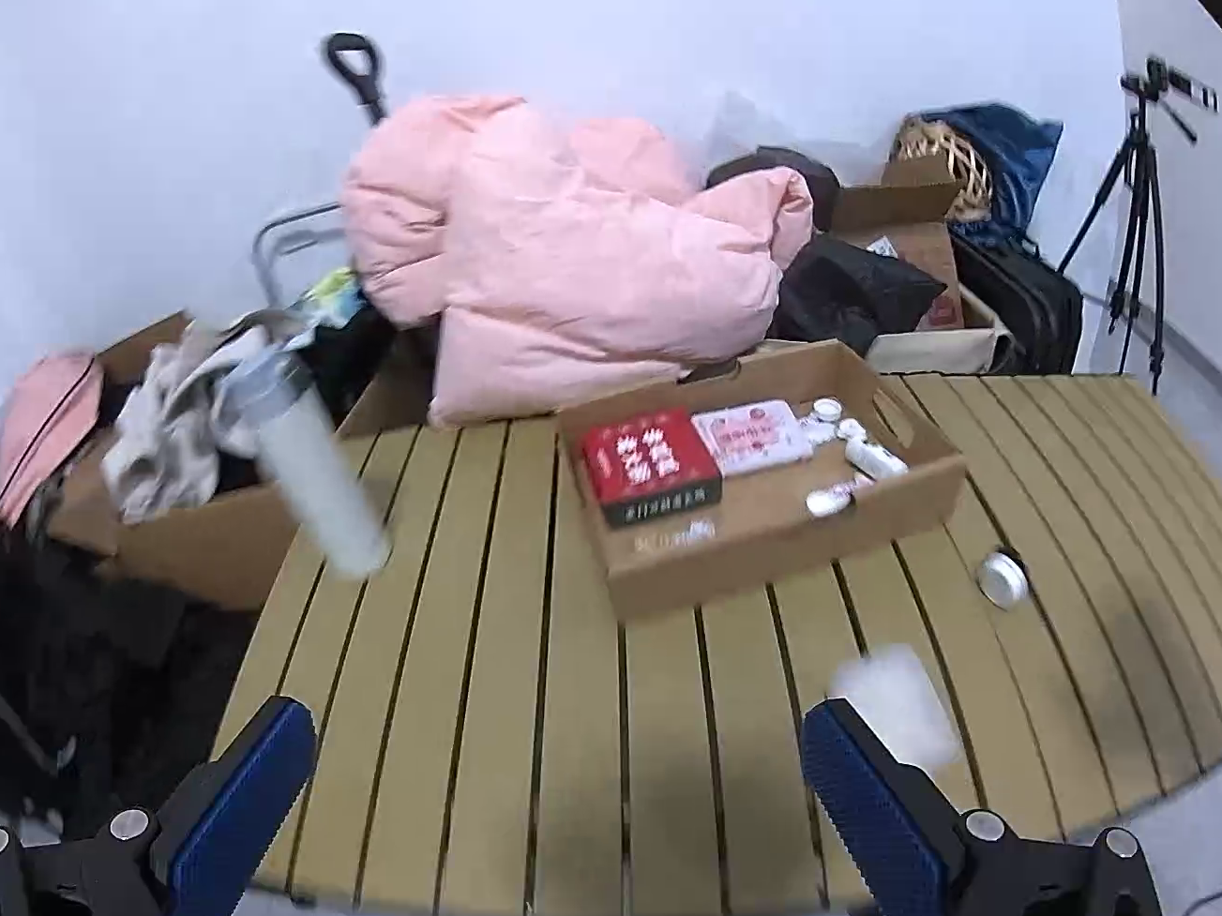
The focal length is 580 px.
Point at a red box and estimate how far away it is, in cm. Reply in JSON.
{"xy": [651, 464], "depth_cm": 49.4}
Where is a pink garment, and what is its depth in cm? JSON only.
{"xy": [578, 265], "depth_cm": 52.7}
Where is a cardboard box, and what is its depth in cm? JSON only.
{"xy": [760, 536], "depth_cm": 38.0}
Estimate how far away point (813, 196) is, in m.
0.657
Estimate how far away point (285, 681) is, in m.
0.452
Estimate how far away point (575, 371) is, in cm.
57.8
